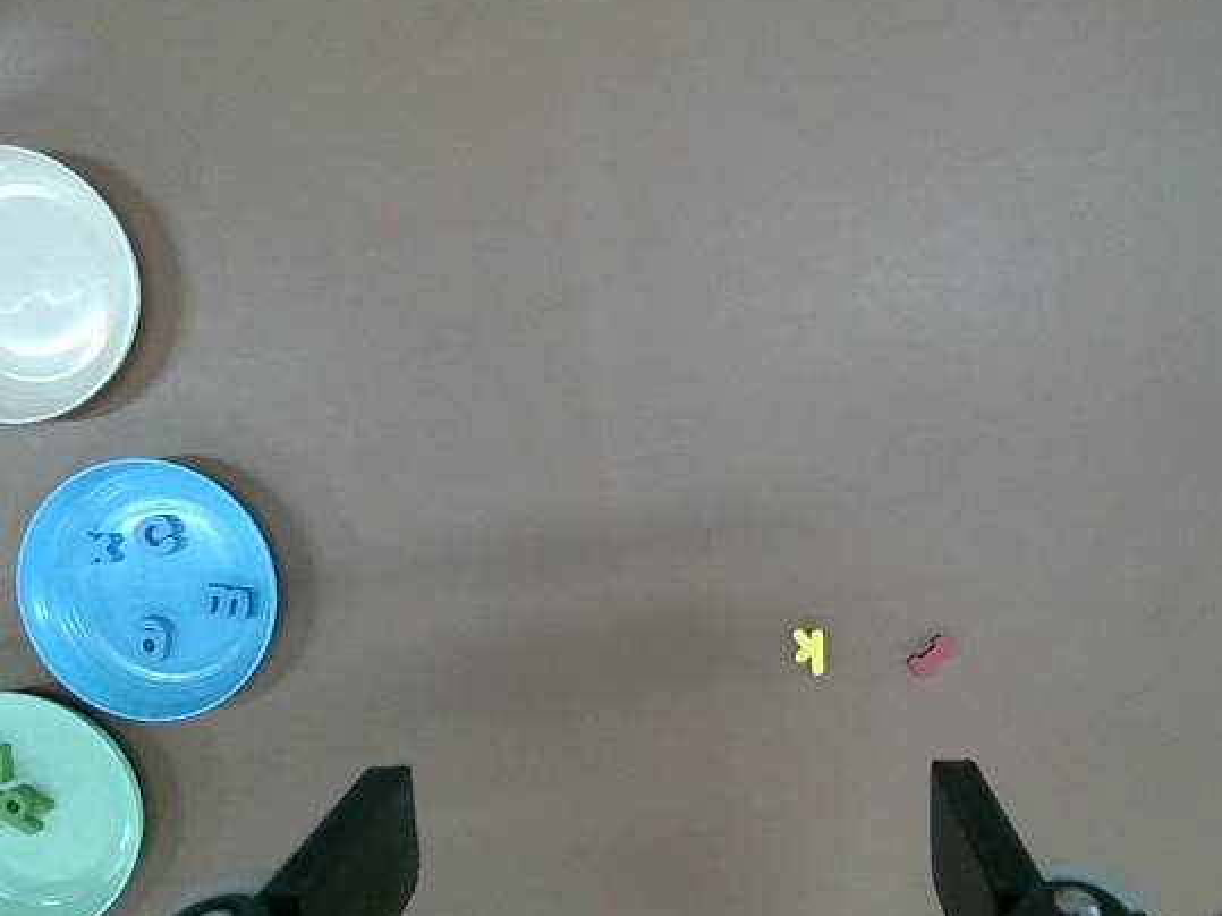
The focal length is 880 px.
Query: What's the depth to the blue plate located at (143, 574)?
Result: 26.1 in
